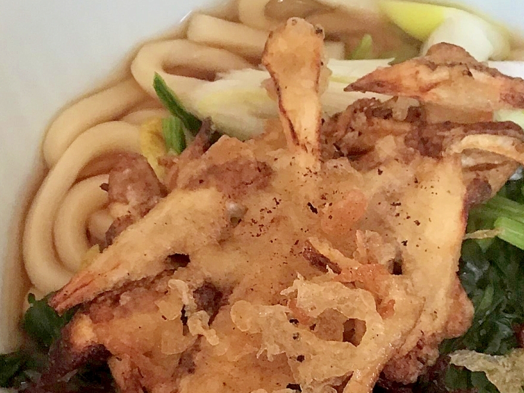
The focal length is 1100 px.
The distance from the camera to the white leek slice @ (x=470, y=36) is 23.2cm.
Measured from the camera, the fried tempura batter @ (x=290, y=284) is 19.2cm away.
